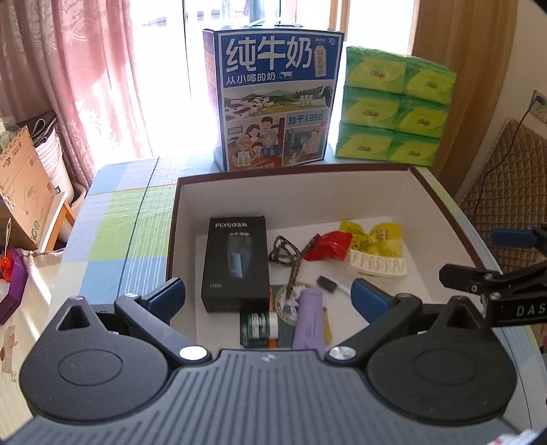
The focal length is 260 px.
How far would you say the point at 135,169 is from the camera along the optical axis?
503 mm

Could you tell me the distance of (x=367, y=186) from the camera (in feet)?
1.185

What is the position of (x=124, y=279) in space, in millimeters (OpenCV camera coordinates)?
(-213, 83, 329)

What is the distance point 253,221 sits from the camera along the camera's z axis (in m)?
0.351

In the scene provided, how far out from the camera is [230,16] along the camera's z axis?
1026mm

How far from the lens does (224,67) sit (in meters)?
0.316

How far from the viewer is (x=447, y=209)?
27.8 centimetres

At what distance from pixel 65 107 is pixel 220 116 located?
1.219 metres

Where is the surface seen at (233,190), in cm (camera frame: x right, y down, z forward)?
(-4.6, -4.1, 32.8)

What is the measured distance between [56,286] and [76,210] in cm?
111.3

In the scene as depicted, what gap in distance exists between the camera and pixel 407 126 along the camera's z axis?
470 millimetres

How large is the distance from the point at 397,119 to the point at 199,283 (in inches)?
19.24

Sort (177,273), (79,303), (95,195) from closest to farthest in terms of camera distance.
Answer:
(79,303)
(177,273)
(95,195)

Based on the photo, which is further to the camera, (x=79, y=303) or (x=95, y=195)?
(x=95, y=195)

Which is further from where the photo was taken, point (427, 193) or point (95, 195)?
point (95, 195)

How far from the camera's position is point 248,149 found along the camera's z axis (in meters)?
0.438

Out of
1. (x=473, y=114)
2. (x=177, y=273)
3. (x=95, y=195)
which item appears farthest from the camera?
(x=473, y=114)

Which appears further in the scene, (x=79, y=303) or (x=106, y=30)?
(x=106, y=30)

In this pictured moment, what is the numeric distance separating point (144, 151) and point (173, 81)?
42.5 cm

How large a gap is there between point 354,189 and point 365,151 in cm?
21.2

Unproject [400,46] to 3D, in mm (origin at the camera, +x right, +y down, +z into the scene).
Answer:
(319, -427, 454)

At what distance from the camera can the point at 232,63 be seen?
31.6 centimetres

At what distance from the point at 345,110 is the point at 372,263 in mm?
317
